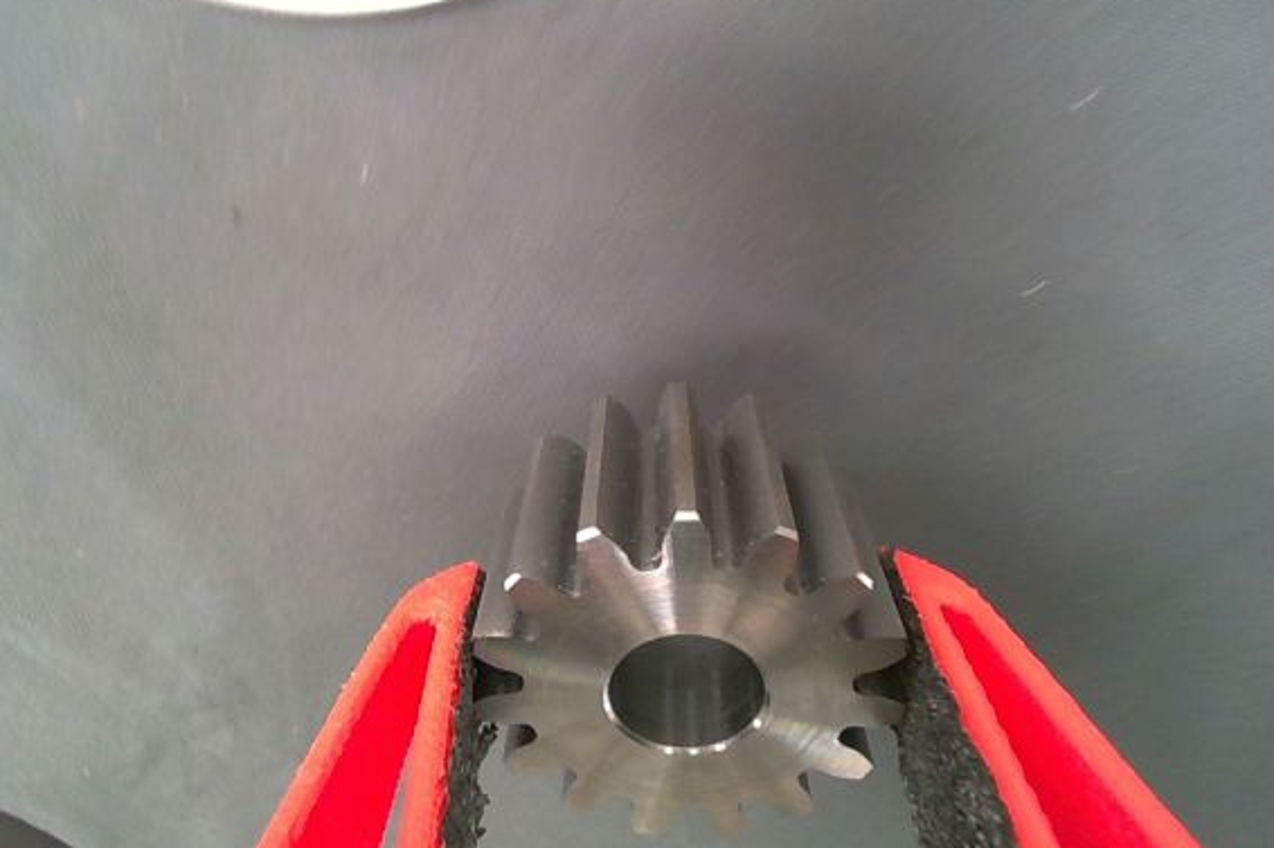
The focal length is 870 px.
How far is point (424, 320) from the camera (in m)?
0.13
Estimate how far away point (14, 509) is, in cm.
15.5
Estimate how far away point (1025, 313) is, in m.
0.12
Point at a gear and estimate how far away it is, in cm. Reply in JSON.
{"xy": [678, 669], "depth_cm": 8.7}
